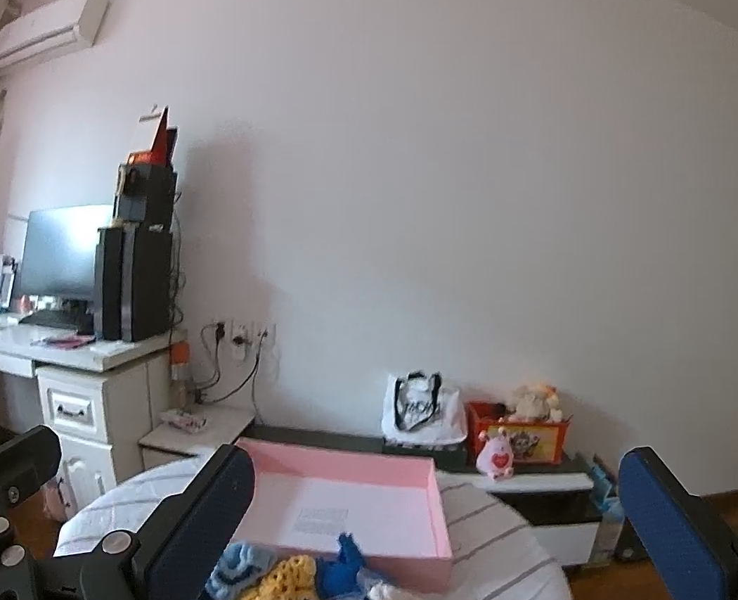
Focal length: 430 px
does the spot at (x=133, y=326) exceed 200 centimeters in distance from the camera
a: Yes
b: No
b
Tell me how far into the scene the spot at (x=286, y=504) sits, measured from the camera.
a: 33 centimeters
b: 52 centimeters
b
Tell me the distance from the viewpoint to the spot at (x=301, y=354).
a: 84 centimeters
b: 612 centimeters
c: 162 centimeters
d: 315 centimeters
c
Tell which is farther away: the spot at (x=424, y=550) or the spot at (x=623, y=18).
a: the spot at (x=424, y=550)
b: the spot at (x=623, y=18)
b
